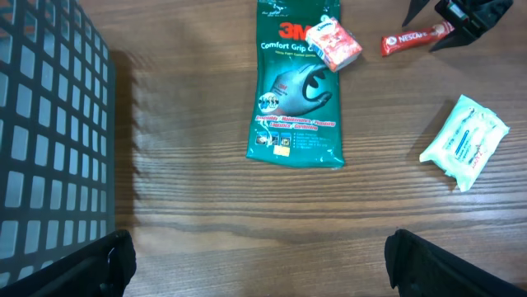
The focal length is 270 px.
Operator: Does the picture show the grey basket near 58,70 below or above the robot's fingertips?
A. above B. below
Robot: A
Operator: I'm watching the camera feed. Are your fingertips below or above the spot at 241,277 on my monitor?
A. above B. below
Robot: A
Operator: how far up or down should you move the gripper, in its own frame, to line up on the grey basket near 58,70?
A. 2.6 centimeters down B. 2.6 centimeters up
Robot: B
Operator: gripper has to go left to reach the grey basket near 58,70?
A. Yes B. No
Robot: A
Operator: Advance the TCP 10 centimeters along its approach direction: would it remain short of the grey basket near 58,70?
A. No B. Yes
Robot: B
